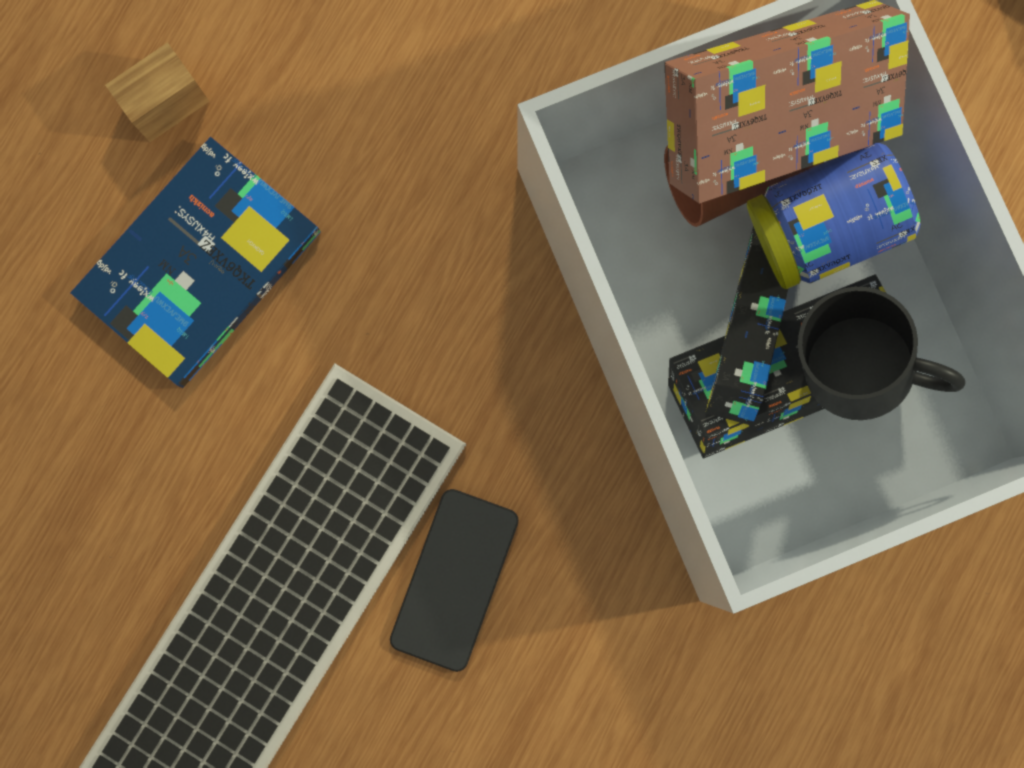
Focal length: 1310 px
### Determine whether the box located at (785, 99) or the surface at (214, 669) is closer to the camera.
The box located at (785, 99) is closer to the camera.

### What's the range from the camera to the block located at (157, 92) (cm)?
It's roughly 108.7 cm from the lens.

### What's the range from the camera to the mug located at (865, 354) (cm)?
The depth is 100.9 cm.

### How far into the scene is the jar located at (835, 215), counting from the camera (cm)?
I'd say 96.2 cm.

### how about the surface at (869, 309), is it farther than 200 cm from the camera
No

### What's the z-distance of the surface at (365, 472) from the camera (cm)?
The depth is 109.0 cm.

